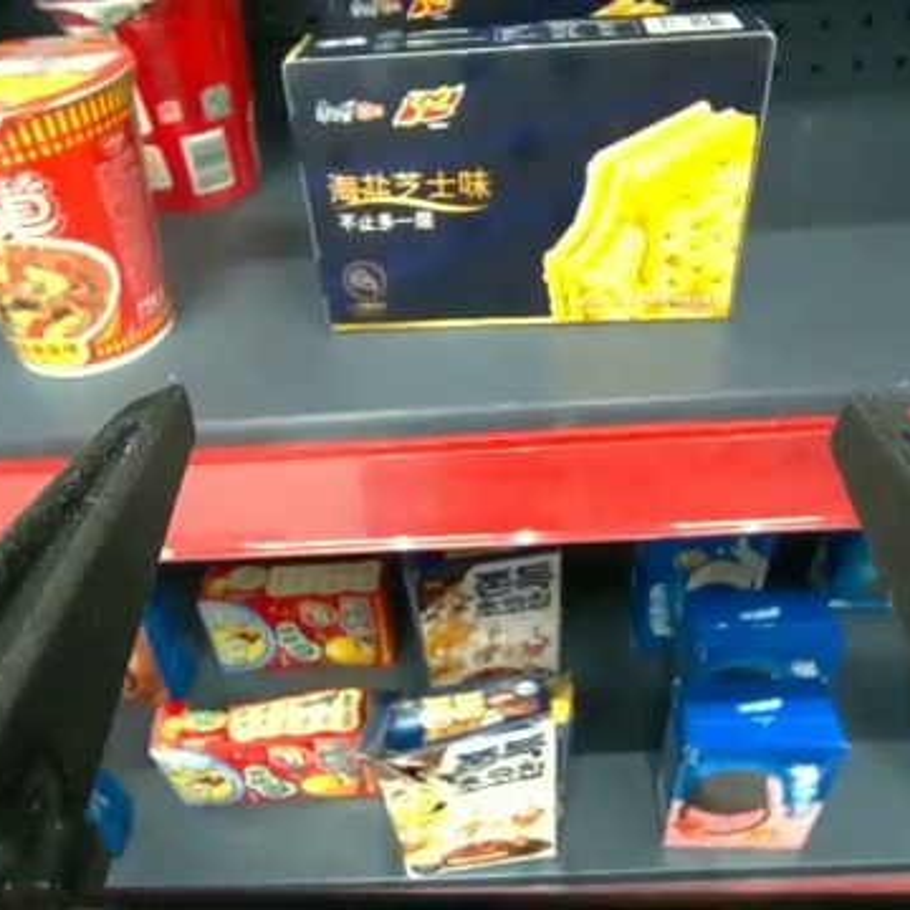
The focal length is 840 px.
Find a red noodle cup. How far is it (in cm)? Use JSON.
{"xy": [18, 216], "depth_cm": 27.6}
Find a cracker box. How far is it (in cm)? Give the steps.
Location: (529, 173)
Edges: (299, 166), (757, 166)
Apparent span = 757 - 299 = 458 px
Real span ~ 15.7 cm
Depth = focal length * real span / apparent span = 840 * 15.7 / 458 = 28.8 cm
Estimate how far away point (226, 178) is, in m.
0.424
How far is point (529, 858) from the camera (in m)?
0.563
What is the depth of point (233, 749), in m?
0.567
